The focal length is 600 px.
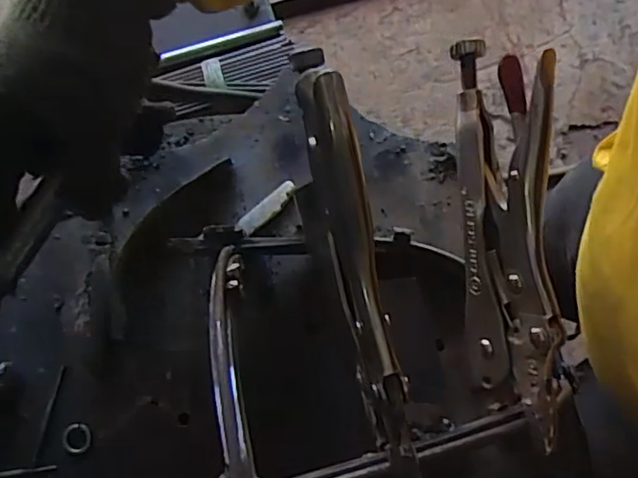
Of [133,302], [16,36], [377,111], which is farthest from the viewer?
[377,111]

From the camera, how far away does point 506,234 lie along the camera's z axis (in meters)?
0.265

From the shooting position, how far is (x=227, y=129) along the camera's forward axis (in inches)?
15.91

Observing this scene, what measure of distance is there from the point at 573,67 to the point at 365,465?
1.292 metres

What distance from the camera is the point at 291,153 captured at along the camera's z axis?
1.297 feet

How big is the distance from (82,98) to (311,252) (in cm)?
15.7

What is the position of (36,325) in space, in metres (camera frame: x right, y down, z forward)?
(-0.187, 0.057, 0.396)

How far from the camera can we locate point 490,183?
27.2 centimetres

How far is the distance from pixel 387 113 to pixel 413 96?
7.1cm

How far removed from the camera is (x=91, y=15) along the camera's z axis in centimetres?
27.6

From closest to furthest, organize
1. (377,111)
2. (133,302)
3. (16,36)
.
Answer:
1. (16,36)
2. (133,302)
3. (377,111)

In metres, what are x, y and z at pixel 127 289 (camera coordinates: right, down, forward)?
(-0.121, 0.032, 0.377)

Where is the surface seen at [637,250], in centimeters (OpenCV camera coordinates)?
(15.3, 0.5, 28.8)

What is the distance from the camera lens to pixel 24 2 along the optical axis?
10.80 inches

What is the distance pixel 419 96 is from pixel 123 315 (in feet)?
3.515

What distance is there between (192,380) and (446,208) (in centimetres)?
19.3

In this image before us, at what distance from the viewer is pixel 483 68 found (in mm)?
1345

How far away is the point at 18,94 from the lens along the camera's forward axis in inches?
10.78

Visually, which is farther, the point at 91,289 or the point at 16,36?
the point at 91,289

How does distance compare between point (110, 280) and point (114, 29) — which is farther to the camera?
point (110, 280)

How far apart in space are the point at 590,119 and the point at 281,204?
114.4 centimetres

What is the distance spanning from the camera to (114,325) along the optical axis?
370 mm

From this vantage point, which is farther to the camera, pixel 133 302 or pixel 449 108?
pixel 449 108
